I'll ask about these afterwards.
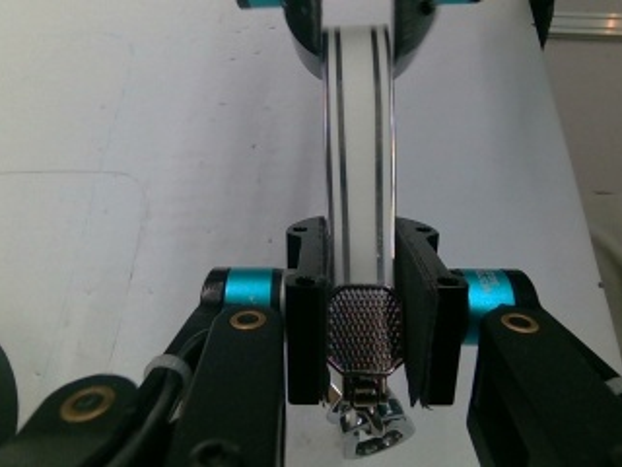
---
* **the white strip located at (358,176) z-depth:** 87 mm.
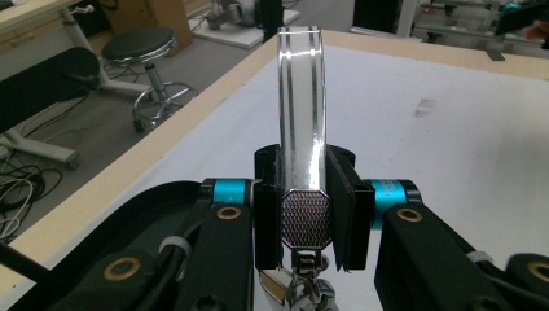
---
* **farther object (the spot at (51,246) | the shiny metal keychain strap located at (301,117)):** The spot at (51,246).
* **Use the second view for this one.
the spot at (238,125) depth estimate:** 427 mm.
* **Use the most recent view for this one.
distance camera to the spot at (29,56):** 1425 mm.
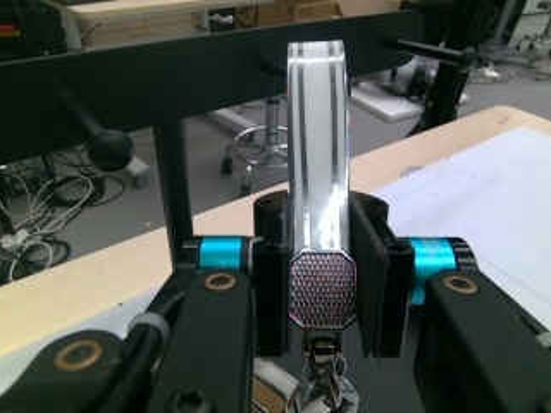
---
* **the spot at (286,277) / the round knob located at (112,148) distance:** 44 mm.
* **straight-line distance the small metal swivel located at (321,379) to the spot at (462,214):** 338 mm.
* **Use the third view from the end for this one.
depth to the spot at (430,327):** 72 mm.
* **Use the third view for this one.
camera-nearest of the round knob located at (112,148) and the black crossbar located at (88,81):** The round knob.
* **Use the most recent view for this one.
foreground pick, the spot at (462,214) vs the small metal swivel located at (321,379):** The small metal swivel located at (321,379).
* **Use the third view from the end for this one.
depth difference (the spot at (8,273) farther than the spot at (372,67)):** 158 mm.
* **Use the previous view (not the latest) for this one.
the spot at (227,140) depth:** 404 mm.
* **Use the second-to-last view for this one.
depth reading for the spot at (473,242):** 267 mm.
